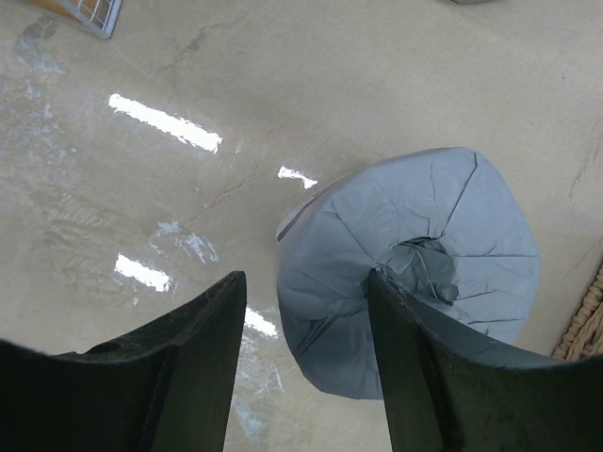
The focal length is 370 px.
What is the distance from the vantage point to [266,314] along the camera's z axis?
0.259 m

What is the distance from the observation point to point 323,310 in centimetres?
14.7

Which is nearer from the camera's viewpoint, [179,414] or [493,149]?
[179,414]

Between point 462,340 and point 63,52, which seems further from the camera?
point 63,52

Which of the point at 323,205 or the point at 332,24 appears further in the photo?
the point at 332,24

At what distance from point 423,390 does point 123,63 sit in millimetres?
256

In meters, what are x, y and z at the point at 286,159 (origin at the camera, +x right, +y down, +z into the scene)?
(-0.015, -0.048, 0.249)

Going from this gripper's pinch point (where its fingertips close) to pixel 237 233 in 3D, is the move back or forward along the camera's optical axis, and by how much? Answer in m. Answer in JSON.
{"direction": "forward", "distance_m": 0.102}

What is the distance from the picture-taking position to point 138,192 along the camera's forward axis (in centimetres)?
24.4

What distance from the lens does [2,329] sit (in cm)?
24.7

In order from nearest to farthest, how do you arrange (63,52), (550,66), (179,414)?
(179,414) < (63,52) < (550,66)

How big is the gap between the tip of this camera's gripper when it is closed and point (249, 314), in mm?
122

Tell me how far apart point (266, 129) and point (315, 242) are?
128 mm

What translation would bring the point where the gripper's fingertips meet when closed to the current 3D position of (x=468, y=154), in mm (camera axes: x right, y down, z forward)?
(66, -49, 1)

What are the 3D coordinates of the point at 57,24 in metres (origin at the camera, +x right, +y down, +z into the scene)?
(-0.158, -0.130, 0.229)

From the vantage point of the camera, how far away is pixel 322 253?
14.4 cm

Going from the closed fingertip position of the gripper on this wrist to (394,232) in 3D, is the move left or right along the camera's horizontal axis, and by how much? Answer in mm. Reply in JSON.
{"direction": "right", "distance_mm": 35}

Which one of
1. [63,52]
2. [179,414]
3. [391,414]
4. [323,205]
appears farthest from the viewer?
[63,52]

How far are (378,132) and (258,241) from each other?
11.0 cm

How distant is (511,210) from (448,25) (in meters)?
0.161

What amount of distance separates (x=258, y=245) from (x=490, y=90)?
0.192 metres

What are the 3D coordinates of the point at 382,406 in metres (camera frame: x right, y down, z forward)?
(0.055, 0.129, 0.272)

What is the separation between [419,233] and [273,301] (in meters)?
0.140

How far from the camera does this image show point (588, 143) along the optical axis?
0.263m

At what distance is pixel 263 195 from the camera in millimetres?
250

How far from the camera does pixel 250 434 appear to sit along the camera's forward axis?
0.877 feet

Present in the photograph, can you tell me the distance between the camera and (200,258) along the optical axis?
0.825 feet
